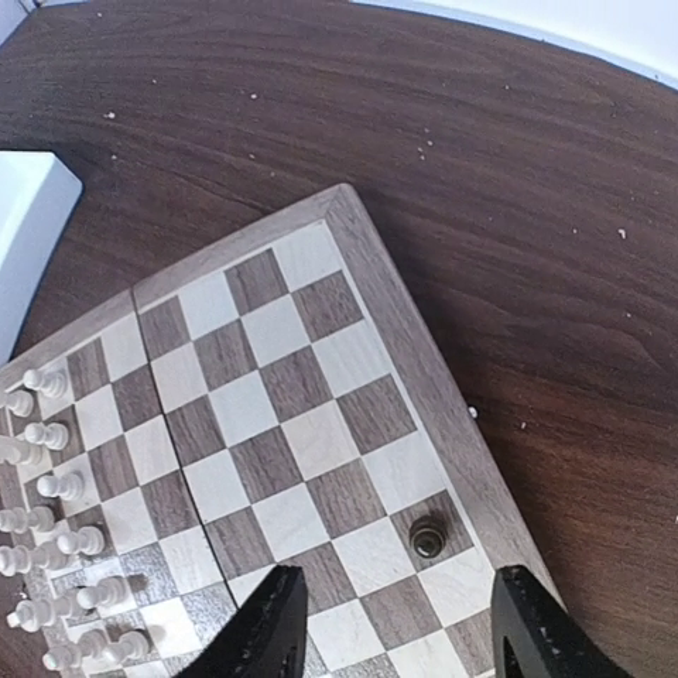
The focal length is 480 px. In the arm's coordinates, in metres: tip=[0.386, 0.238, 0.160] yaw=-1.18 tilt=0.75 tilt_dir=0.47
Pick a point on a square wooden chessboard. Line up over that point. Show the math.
Square wooden chessboard: at (263, 410)
Where the gripper would land: (419, 541)
Gap right in the image ≈ -0.075 m
Gap up in the image ≈ 0.063 m
Image right, in the arm's axes = (cos(yaw), sin(yaw)) = (cos(-1.18), sin(-1.18)) = (0.381, -0.925)
Image up, in the arm's axes = (-sin(yaw), cos(yaw)) = (0.925, 0.381)
Move = gap right * image right + gap up * image up = -0.075 * (0.381, -0.925) + 0.063 * (0.925, 0.381) = (0.030, 0.093) m
New position = tip + move = (0.386, 0.238) + (0.030, 0.093) = (0.416, 0.331) m
Distance to move = sqrt(0.030^2 + 0.093^2) = 0.098 m
Lined up already (within 0.02 m)? 0.098 >= 0.02, so no
